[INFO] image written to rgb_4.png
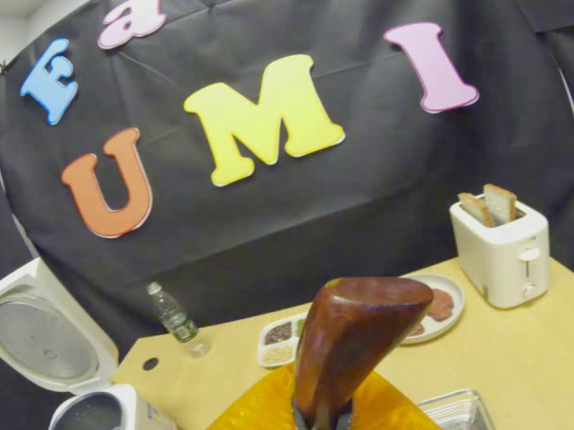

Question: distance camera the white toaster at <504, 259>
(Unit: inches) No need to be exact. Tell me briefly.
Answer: Somewhere near 15 inches.

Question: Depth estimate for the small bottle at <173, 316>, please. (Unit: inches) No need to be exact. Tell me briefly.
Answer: 24 inches, roughly.

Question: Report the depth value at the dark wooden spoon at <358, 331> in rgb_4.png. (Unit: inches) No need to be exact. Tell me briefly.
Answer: It's roughly 3 inches from the lens.

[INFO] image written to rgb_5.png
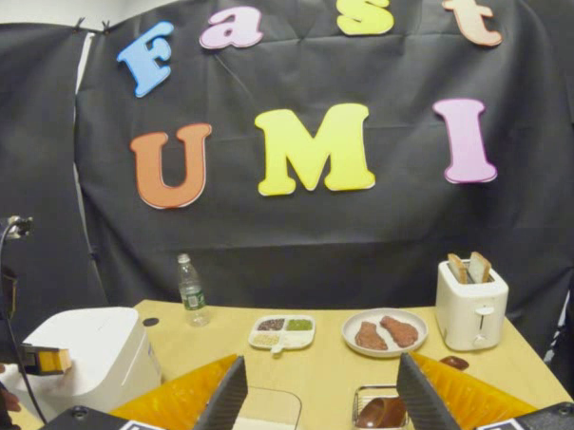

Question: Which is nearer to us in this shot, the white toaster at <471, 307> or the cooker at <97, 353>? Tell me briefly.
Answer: That would be the cooker.

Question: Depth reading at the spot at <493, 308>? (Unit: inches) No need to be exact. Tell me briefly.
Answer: 18 inches, roughly.

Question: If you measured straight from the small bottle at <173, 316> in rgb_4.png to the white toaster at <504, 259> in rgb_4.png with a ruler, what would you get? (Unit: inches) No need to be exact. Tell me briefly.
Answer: Straight line: 26 inches.

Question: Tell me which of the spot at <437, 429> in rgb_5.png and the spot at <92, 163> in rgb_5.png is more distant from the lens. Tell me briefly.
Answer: The spot at <92, 163> in rgb_5.png, it's more distant.

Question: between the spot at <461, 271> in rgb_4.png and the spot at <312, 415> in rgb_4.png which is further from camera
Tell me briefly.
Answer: Looks like the spot at <461, 271> in rgb_4.png.

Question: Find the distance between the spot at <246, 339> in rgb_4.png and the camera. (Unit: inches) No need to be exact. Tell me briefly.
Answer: Its depth is about 25 inches.

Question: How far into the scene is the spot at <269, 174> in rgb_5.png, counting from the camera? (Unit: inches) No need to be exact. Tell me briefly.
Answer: The depth is 37 inches.

